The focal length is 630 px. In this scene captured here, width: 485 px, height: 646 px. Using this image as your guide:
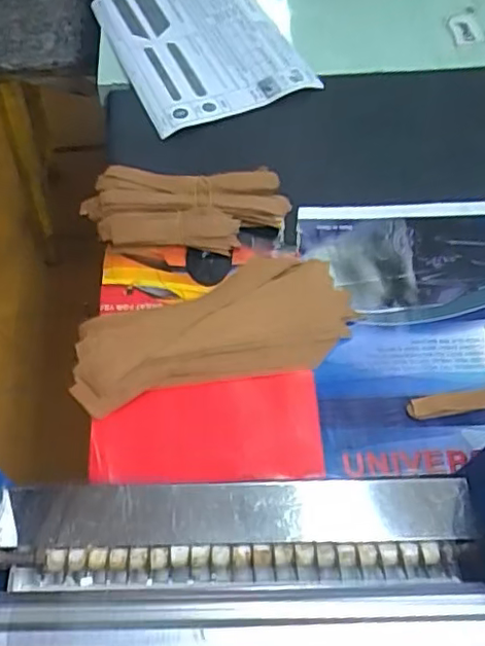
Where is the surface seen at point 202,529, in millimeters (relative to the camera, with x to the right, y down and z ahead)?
(-27, 138, 419)

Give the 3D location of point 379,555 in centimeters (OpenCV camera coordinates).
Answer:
(8.8, 15.0, 40.9)

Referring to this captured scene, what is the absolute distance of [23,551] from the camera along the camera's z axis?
1.332 ft

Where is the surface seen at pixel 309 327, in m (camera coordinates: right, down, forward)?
(0.062, 0.004, 0.595)

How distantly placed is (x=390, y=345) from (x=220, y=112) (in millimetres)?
352

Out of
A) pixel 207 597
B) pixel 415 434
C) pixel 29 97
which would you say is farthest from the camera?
pixel 29 97

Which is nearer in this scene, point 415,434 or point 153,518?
point 153,518

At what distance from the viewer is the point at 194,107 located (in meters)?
0.745

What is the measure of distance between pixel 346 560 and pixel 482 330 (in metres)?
0.296

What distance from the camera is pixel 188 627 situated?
1.055 feet

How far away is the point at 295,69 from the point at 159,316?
1.226 ft

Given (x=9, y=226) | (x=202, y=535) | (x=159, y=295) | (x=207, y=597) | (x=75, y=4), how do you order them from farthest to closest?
(x=9, y=226) → (x=75, y=4) → (x=159, y=295) → (x=202, y=535) → (x=207, y=597)

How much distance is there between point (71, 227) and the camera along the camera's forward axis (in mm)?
1447

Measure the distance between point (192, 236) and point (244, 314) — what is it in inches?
4.38

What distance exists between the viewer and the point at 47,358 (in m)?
1.461

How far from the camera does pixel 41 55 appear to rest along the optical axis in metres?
1.110

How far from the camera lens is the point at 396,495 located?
0.438 metres

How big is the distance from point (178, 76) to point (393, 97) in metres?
0.262

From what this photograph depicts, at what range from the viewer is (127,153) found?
905mm

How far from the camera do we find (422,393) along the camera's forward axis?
578 millimetres

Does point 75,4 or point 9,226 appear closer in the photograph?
point 75,4

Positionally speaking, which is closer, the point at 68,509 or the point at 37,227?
the point at 68,509

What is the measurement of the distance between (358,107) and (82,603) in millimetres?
648
